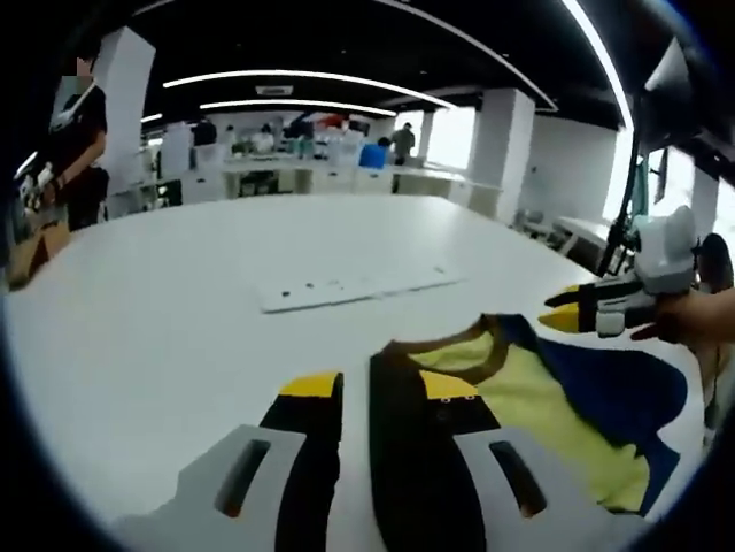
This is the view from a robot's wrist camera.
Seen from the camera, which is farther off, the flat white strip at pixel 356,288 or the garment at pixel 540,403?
the flat white strip
